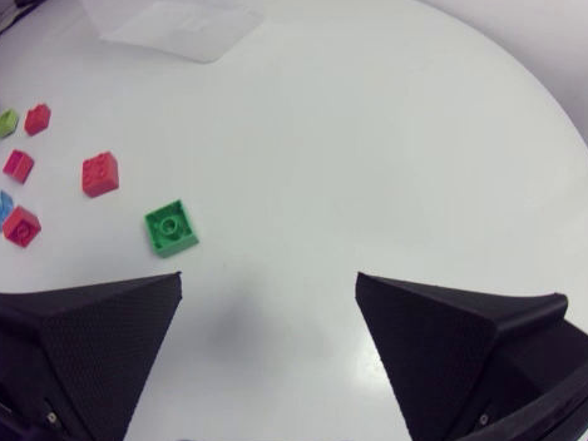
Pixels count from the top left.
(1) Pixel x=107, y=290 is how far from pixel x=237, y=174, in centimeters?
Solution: 18.3 centimeters
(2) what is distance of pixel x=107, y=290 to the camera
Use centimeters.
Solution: 6.1 centimeters
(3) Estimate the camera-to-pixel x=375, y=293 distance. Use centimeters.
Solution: 9.2 centimeters
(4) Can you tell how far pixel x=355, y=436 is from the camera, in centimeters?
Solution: 16.6 centimeters
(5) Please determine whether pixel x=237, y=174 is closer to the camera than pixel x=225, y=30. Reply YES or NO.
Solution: YES
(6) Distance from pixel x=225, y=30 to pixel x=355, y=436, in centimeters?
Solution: 46.3 centimeters
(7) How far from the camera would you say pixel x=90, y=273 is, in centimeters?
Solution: 19.2 centimeters
